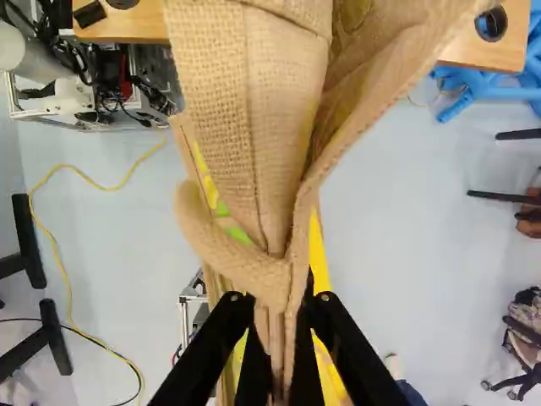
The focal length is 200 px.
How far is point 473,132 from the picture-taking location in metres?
1.192

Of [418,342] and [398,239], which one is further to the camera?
[418,342]

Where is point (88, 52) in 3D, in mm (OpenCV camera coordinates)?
(-622, -525, 640)

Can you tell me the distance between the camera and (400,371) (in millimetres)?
1433

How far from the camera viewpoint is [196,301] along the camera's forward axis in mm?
663

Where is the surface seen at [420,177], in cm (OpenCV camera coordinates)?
(88.3, -20.7, 122.8)

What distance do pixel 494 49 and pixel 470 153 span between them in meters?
1.014

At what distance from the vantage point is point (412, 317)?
141.6cm

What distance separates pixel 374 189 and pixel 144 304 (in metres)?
1.648

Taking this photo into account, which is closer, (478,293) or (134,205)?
(134,205)

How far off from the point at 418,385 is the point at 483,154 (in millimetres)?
1760

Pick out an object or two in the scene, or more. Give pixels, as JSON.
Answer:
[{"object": "looped strap", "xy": [229, 261]}]

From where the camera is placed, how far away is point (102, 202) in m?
1.186

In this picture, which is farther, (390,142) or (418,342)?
(418,342)

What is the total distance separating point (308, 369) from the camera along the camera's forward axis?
8.7 cm

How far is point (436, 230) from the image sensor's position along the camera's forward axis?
4.272 ft

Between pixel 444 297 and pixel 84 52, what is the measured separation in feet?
7.447

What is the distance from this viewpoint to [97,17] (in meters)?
0.404
